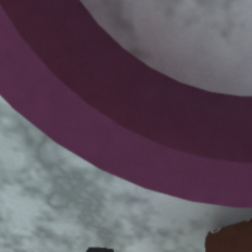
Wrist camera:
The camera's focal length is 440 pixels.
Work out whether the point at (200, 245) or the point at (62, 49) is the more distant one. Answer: the point at (200, 245)
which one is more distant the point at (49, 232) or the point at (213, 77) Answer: the point at (49, 232)
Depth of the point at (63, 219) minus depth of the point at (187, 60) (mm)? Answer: about 30 mm
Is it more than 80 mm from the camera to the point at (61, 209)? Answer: yep
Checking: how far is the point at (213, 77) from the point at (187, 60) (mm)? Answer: about 6 mm
